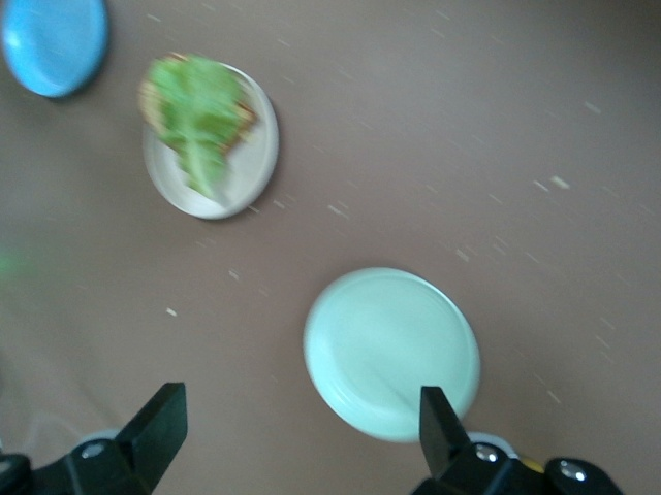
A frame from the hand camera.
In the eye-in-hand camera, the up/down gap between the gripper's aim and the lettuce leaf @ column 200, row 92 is 22 cm up.
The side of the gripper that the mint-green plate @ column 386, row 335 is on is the right.
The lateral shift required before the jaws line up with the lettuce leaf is 15 cm to the left.
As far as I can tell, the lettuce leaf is 50 cm from the camera.
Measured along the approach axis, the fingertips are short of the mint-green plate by 31 cm.
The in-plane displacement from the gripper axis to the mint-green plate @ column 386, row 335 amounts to 8 cm to the right and 8 cm down.
